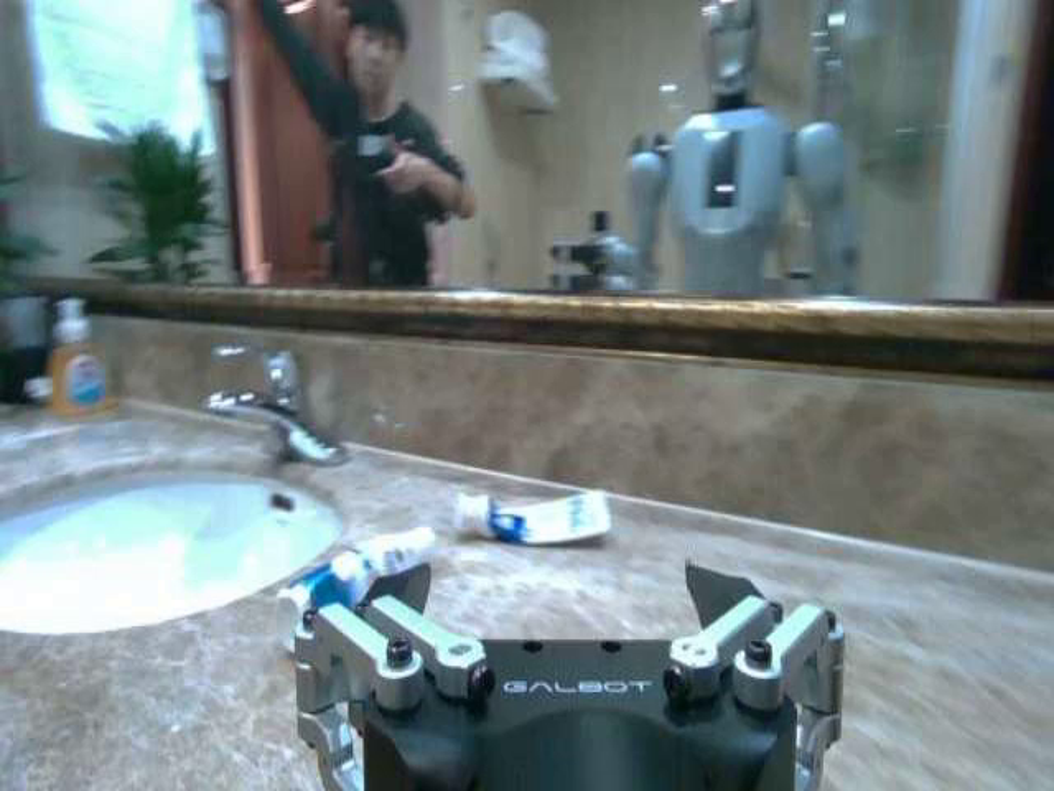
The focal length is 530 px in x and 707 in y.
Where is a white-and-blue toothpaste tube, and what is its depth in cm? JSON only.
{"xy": [580, 518], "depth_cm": 54.4}
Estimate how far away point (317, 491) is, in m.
0.658
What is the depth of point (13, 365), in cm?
104.9
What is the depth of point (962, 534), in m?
0.497
